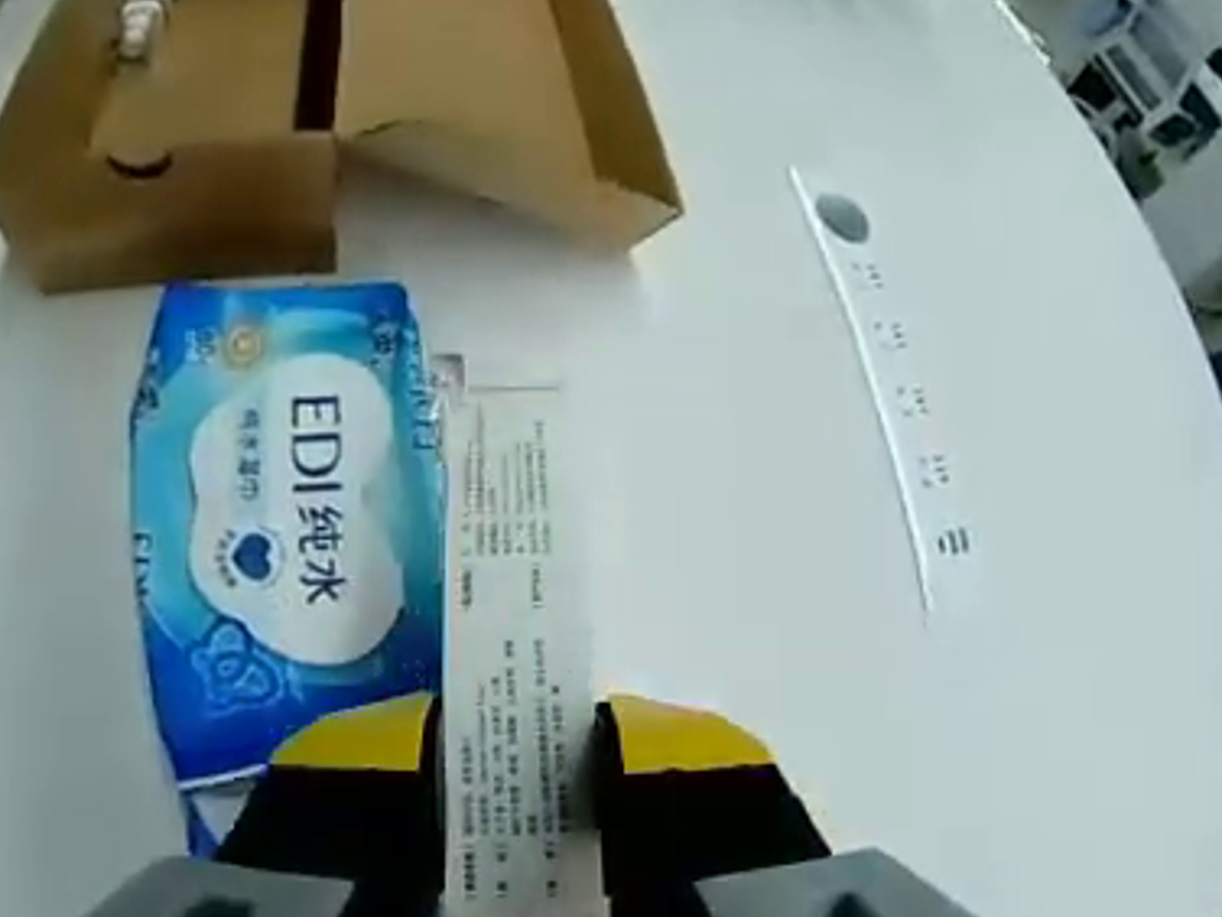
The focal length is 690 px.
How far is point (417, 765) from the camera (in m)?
0.09
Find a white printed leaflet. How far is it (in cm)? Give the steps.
Position in the image: (515, 609)
Edge pixels: (445, 650), (591, 648)
Size in the image = √((591 − 445)² + (650 − 648)²) = 146 px
True size ≈ 2.5 cm
Depth = focal length × true size ÷ size in the image = 690 × 2.5 ÷ 146 = 11.8 cm
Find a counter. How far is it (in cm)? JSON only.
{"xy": [781, 447], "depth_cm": 31.7}
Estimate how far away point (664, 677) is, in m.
0.26
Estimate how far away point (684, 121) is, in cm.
40.3
